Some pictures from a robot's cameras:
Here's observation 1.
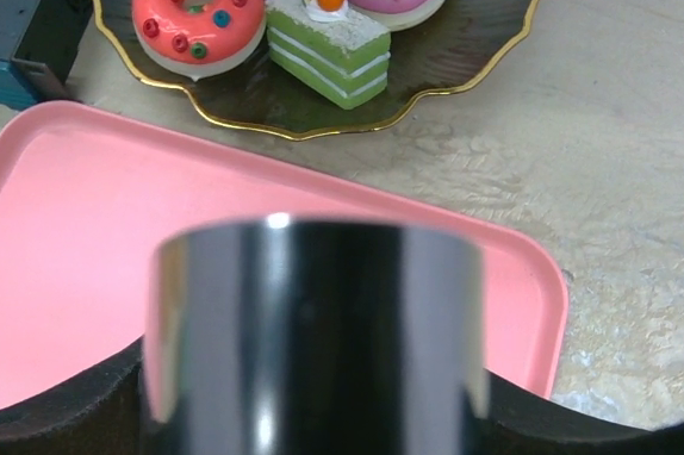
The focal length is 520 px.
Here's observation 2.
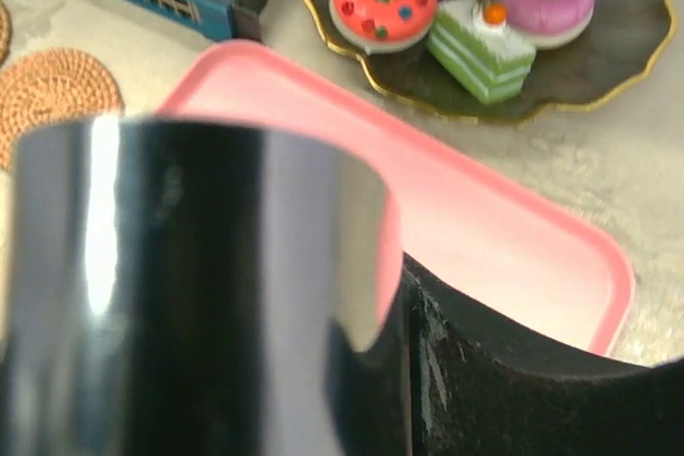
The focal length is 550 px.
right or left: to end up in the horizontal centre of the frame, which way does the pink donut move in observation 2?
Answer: left
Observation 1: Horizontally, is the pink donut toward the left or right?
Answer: left
